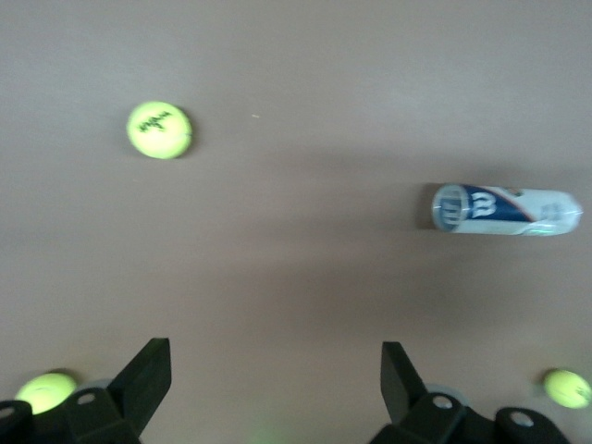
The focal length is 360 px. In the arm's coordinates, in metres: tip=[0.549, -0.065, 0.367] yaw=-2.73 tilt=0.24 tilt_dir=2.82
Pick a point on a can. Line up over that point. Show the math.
Can: pixel (463, 208)
Going straight down, the gripper lands at: (246, 208)
Offset right in the picture: about 0.296 m
Offset up in the picture: about 0.000 m
Picture right, in the arm's axes = (cos(yaw), sin(yaw)) = (cos(-2.73), sin(-2.73)) = (-0.916, -0.400)
Picture up, in the arm's axes = (-sin(yaw), cos(yaw)) = (0.400, -0.916)
Move = offset right * picture right + offset up * picture up = 0.296 * (-0.916, -0.400) + 0.000 * (0.400, -0.916) = (-0.271, -0.118) m
Goal = tip + move = (0.549, -0.065) + (-0.271, -0.118) = (0.278, -0.183) m
Length of the move = sqrt((-0.271)^2 + (-0.118)^2) = 0.296 m
Already lined up (within 0.02 m)? 0.296 >= 0.02, so no
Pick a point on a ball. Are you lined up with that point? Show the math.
Ball: pixel (159, 129)
Going straight down, the gripper lands at: (246, 208)
Offset right in the picture: about -0.098 m
Offset up in the picture: about 0.111 m
Picture right, in the arm's axes = (cos(yaw), sin(yaw)) = (cos(-2.73), sin(-2.73)) = (-0.916, -0.400)
Picture up, in the arm's axes = (-sin(yaw), cos(yaw)) = (0.400, -0.916)
Move = offset right * picture right + offset up * picture up = -0.098 * (-0.916, -0.400) + 0.111 * (0.400, -0.916) = (0.134, -0.062) m
Goal = tip + move = (0.549, -0.065) + (0.134, -0.062) = (0.683, -0.127) m
Length of the move = sqrt(0.134^2 + (-0.062)^2) = 0.148 m
Lined up (within 0.02 m)? 0.148 >= 0.02, so no
